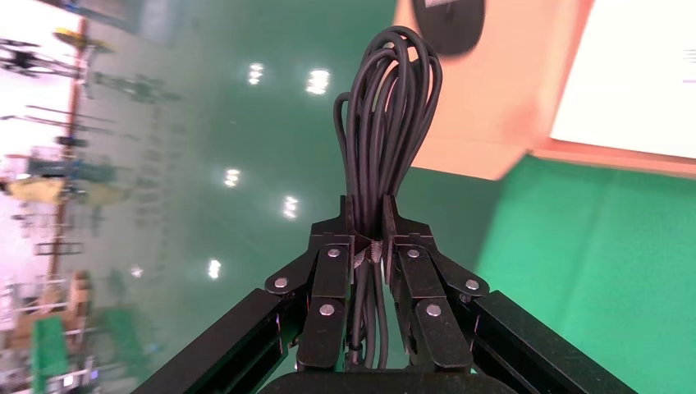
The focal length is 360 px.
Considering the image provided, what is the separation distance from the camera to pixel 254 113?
0.863 metres

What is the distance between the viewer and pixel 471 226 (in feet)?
1.529

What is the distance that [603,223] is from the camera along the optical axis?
0.372 metres

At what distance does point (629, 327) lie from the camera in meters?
0.355

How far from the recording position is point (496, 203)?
1.464ft

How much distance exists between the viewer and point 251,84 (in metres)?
0.872

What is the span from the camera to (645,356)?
1.147ft

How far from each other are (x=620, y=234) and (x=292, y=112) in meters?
0.608

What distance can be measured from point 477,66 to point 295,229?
46.7cm

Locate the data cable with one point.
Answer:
[390,115]

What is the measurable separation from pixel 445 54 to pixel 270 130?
1.529ft

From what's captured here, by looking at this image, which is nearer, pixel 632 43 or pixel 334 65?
pixel 632 43

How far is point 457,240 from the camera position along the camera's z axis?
47.7cm

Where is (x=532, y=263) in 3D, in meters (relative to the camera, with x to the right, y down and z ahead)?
(0.212, 0.072, 0.411)

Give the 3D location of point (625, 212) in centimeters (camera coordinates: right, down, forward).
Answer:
(28.4, 1.1, 36.3)
